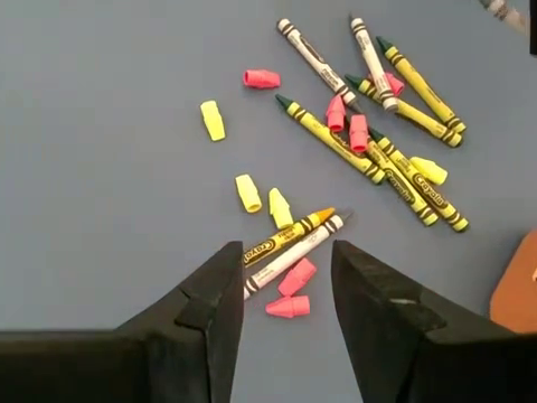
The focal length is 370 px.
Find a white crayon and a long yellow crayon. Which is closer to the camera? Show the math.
White crayon: pixel (280, 264), depth ~ 21.7 cm
Long yellow crayon: pixel (396, 59), depth ~ 25.9 cm
Compare the depths: 21.7 < 25.9
Answer: white crayon
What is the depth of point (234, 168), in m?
0.236
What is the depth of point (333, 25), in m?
0.270
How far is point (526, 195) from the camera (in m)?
0.247
